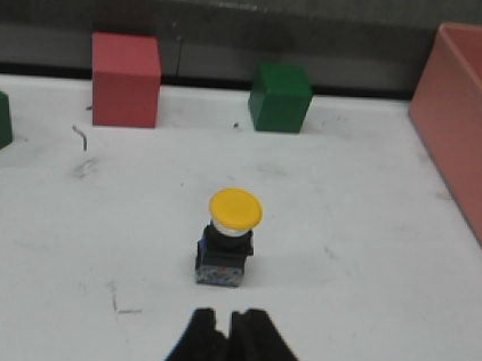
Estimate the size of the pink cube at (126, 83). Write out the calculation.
Actual span ≈ 8.3 cm
Edge pixels: (126, 35), (126, 126)
Span in pixels = 126 - 35 = 91 px
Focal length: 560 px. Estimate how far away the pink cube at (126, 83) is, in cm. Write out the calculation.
Distance from the camera = focal length * actual span / span in pixels = 560 * 8.3 / 91 = 51.1 cm
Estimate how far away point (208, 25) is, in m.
0.547
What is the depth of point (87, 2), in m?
0.513
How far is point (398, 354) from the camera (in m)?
0.425
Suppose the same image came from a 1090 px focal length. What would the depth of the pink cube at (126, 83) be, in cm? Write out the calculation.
Distance from the camera = focal length * actual span / span in pixels = 1090 * 8.3 / 91 = 99.4 cm
